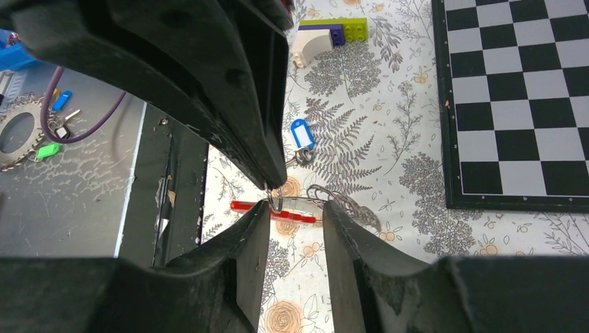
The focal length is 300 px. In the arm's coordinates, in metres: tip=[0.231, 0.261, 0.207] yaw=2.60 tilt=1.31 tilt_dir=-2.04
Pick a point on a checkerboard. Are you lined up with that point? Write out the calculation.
Checkerboard: pixel (512, 43)
Where the gripper would land if lowered straight down: (346, 259)
Offset right in the picture ≈ 0.211 m
Offset up in the picture ≈ 0.231 m
Picture right, in the arm's axes = (cos(yaw), sin(yaw)) = (cos(2.60), sin(2.60)) = (-0.857, 0.516)
Picture up, in the arm's axes = (-sin(yaw), cos(yaw)) = (-0.516, -0.857)
Move = offset right · picture right + offset up · picture up = 0.211 · (-0.857, 0.516) + 0.231 · (-0.516, -0.857) = (-0.300, -0.089) m
New position = tip + move = (0.231, 0.261) + (-0.300, -0.089) = (-0.069, 0.172) m
Distance to move = √((-0.300)² + (-0.089)²) = 0.313 m
Lined up (within 0.02 m)? 0.313 ≥ 0.02, so no
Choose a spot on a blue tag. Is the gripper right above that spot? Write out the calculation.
Blue tag: pixel (299, 127)
Where the gripper would land if lowered straight down: (346, 259)
Offset right in the picture ≈ -0.049 m
Offset up in the picture ≈ 0.169 m
Picture right, in the arm's axes = (cos(yaw), sin(yaw)) = (cos(2.60), sin(2.60)) = (-0.857, 0.516)
Picture up, in the arm's axes = (-sin(yaw), cos(yaw)) = (-0.516, -0.857)
Move = offset right · picture right + offset up · picture up = -0.049 · (-0.857, 0.516) + 0.169 · (-0.516, -0.857) = (-0.045, -0.170) m
New position = tip + move = (0.231, 0.261) + (-0.045, -0.170) = (0.186, 0.091) m
Distance to move = √((-0.045)² + (-0.170)²) = 0.176 m
Lined up (within 0.02 m)? 0.176 ≥ 0.02, so no
